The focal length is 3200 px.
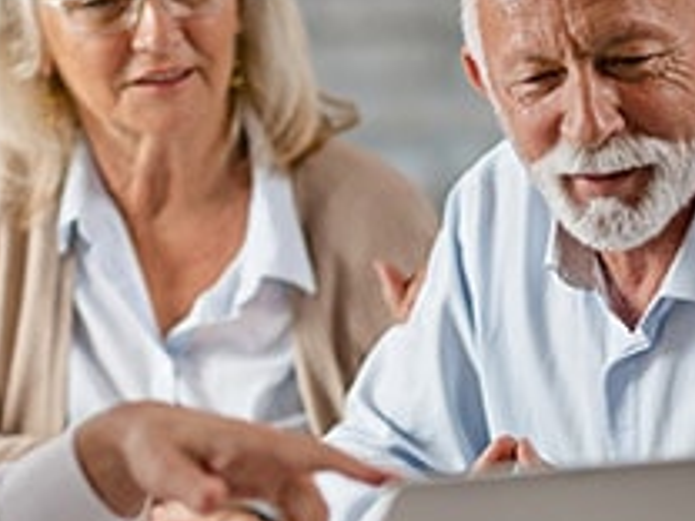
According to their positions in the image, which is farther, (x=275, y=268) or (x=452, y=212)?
(x=275, y=268)

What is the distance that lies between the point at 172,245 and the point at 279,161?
142 millimetres

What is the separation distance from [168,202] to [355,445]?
0.72 meters

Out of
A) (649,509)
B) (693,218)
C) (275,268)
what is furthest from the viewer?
(275,268)

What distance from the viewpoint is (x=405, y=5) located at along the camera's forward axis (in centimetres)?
602

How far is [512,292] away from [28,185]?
3.01 ft

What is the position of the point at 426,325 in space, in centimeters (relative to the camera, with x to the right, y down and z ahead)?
(7, 5, 266)

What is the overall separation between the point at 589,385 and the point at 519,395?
8 centimetres

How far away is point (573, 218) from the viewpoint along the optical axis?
8.10ft

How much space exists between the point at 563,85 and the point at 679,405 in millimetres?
260

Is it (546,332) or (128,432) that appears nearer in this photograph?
(128,432)

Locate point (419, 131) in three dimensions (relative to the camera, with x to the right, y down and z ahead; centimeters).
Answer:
(13, -24, 603)

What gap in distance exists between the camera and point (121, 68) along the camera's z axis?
10.8ft

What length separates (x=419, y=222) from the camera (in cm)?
330

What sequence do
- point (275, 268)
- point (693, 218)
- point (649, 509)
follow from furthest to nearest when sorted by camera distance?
1. point (275, 268)
2. point (693, 218)
3. point (649, 509)

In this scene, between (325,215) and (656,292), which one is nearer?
(656,292)

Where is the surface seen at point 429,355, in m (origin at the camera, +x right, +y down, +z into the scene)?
(0.07, 0.08, 2.65)

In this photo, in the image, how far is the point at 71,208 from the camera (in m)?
3.32

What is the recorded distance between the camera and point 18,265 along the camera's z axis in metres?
3.32

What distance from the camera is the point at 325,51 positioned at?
6.08 meters

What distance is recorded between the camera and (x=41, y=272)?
330 centimetres

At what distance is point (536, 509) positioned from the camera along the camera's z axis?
177 cm

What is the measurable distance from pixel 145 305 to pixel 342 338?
211mm
